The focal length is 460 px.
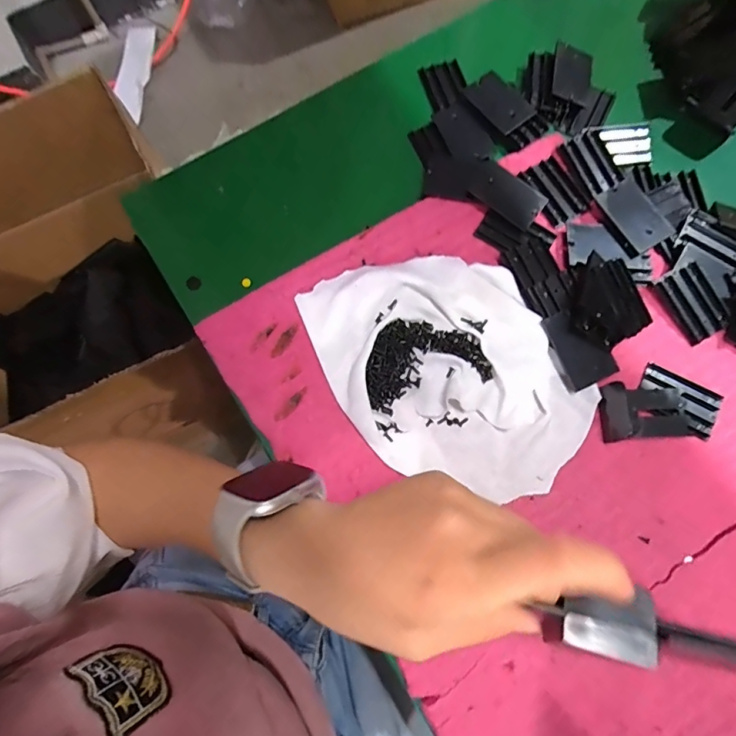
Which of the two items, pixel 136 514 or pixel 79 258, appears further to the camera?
pixel 79 258

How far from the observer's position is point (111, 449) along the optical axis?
0.321 metres

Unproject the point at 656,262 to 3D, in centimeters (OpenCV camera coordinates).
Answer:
(22.0, -8.1, 34.9)

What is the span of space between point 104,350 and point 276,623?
0.845m

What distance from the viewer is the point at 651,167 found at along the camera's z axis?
374 millimetres

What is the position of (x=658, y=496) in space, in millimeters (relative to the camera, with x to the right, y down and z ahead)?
(197, 87, 311)

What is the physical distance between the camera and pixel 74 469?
0.920 ft

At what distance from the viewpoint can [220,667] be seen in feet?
0.924

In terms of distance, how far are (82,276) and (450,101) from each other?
39.50 inches

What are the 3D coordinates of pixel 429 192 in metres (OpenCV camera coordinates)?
(0.049, -0.140, 0.364)

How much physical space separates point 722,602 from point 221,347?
37.7 centimetres

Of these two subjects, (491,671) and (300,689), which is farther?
(300,689)

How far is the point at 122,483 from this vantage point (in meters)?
0.311

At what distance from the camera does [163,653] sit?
25.9 centimetres

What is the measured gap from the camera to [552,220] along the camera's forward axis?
0.357 m

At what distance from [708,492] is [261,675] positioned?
12.97 inches

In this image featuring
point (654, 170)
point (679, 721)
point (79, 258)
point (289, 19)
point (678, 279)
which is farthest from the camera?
point (289, 19)

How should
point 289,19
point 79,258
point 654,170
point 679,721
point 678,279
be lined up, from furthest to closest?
point 289,19, point 79,258, point 654,170, point 678,279, point 679,721

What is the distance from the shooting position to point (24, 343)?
1.064m

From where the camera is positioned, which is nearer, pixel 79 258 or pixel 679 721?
pixel 679 721

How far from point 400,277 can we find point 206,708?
0.286 metres

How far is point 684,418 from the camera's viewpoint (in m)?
0.313

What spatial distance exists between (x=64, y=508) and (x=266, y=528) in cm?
12.5
